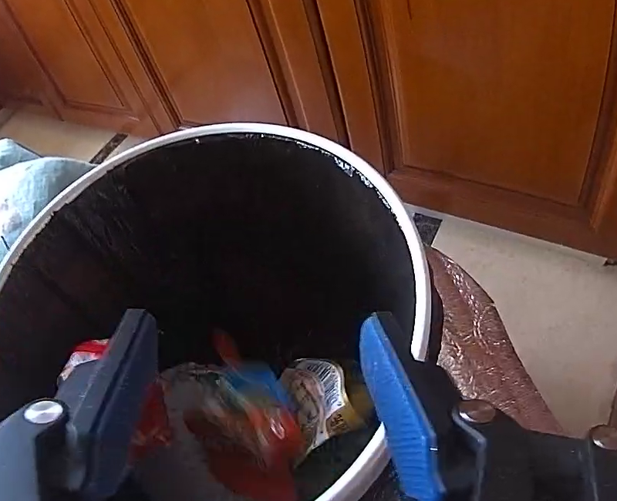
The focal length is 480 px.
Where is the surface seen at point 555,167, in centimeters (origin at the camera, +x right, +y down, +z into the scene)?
(30.3, -9.1, 51.7)

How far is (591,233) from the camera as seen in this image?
564mm

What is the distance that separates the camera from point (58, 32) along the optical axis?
791mm

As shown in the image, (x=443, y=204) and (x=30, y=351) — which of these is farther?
(x=443, y=204)

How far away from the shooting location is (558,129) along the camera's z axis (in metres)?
0.473

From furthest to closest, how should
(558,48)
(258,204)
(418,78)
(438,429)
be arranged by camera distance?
(418,78) > (558,48) > (258,204) > (438,429)

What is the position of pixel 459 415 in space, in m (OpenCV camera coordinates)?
(0.028, 0.031, 0.082)

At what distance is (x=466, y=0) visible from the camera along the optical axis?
40.6 cm

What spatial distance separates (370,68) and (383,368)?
1.641 ft

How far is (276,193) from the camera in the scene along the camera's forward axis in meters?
0.231

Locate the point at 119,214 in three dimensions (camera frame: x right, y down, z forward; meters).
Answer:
(-0.097, -0.017, 0.231)

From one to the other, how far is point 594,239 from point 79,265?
61.6cm

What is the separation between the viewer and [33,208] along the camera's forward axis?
0.266m

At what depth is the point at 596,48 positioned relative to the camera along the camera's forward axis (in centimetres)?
37.1

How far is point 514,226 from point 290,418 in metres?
0.539

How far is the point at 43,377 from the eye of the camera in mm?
194

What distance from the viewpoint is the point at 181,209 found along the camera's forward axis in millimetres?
241

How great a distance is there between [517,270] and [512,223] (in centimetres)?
6.9

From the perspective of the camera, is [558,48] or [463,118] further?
[463,118]

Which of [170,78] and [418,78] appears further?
[170,78]

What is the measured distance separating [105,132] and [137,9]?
470mm

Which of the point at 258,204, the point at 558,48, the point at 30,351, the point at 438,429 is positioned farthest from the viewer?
the point at 558,48

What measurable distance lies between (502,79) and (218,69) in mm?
418
